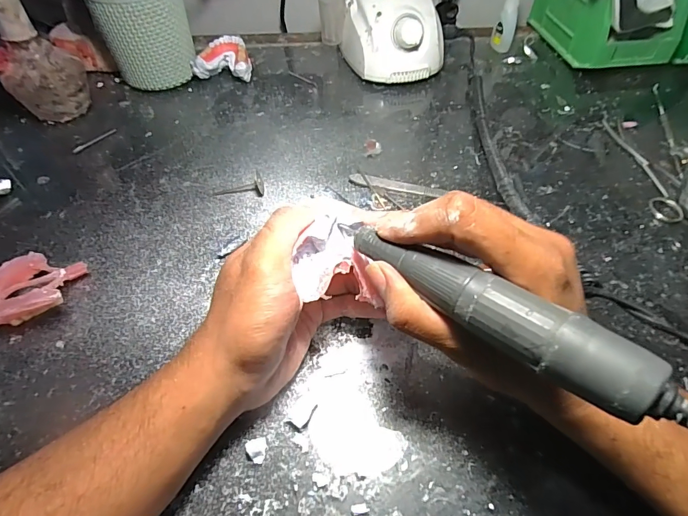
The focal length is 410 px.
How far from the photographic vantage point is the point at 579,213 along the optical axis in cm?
35.4

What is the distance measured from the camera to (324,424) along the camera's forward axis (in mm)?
243

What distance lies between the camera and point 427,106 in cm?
45.8

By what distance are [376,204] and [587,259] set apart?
0.577 feet

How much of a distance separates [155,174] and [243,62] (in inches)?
7.04

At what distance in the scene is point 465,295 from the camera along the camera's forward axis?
17.4cm

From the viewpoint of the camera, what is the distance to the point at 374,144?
1.324 ft

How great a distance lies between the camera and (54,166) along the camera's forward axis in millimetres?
388

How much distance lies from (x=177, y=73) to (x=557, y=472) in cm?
51.2

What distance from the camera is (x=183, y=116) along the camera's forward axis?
44.3cm

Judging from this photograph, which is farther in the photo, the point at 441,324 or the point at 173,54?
the point at 173,54

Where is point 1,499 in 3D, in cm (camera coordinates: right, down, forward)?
(-14.1, 9.9, 16.7)

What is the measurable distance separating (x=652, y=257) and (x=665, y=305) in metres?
0.046

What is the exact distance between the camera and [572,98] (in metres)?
0.467

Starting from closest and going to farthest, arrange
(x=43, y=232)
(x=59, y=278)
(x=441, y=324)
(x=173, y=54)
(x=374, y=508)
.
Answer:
1. (x=441, y=324)
2. (x=374, y=508)
3. (x=59, y=278)
4. (x=43, y=232)
5. (x=173, y=54)

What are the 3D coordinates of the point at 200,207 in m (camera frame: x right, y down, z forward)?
(-0.126, -0.044, 0.356)

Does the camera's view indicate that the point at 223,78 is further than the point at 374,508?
Yes

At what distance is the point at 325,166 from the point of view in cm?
39.2

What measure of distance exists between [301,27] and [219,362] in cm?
53.0

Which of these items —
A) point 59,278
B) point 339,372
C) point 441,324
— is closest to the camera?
point 441,324

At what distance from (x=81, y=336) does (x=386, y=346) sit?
21.0 cm

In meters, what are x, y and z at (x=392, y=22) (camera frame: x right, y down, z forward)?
(0.053, -0.258, 0.443)

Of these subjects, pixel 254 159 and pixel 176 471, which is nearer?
pixel 176 471
